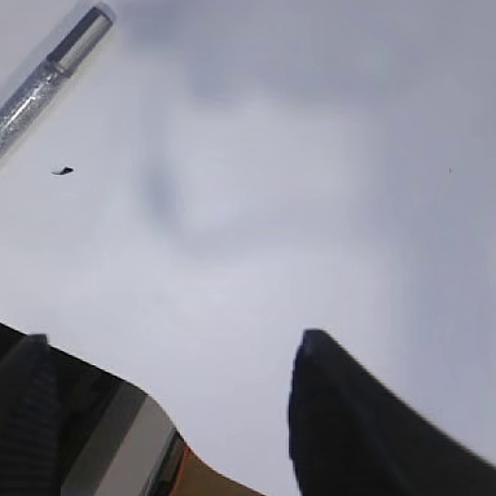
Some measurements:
Q: move needed by the fingertips to reach the silver glitter colored glue stick at pixel [39, 88], gripper frame
A rough figure will do.
A: Left: 56 mm, up: 6 mm, forward: 193 mm.
